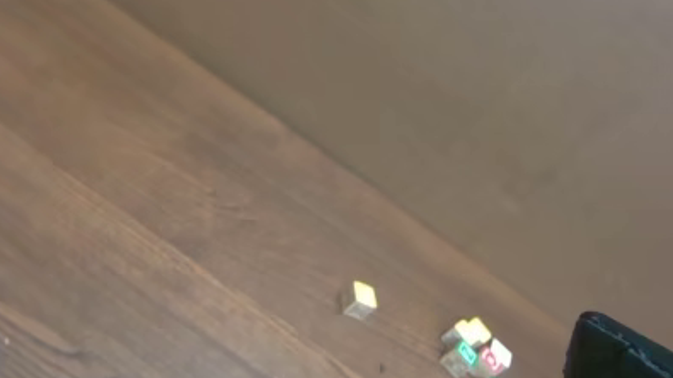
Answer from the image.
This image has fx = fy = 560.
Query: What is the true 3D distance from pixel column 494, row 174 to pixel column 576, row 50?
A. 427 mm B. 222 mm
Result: B.
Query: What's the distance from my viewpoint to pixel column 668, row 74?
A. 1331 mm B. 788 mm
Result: B.
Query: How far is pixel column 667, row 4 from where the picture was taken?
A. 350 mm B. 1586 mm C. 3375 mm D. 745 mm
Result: D.
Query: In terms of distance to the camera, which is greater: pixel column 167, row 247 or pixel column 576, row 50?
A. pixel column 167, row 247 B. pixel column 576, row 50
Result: B.
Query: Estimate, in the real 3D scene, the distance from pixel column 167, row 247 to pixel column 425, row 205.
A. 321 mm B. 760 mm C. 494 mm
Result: C.
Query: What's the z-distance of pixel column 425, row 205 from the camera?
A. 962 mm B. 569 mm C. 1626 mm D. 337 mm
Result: A.
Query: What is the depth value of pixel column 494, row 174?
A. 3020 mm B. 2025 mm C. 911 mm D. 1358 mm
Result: C.
